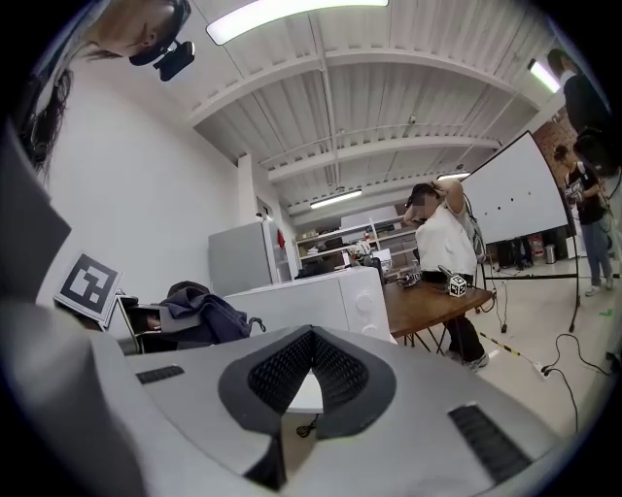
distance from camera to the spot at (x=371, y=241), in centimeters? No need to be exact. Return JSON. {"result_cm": 338}
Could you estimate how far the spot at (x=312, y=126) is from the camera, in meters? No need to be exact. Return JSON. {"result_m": 1.70}
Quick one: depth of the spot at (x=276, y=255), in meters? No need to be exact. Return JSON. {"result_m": 1.10}
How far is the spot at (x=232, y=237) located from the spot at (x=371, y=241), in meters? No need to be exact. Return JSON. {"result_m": 3.10}
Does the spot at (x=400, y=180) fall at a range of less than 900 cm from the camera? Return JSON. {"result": true}
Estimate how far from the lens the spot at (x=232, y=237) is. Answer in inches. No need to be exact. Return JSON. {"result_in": 42}
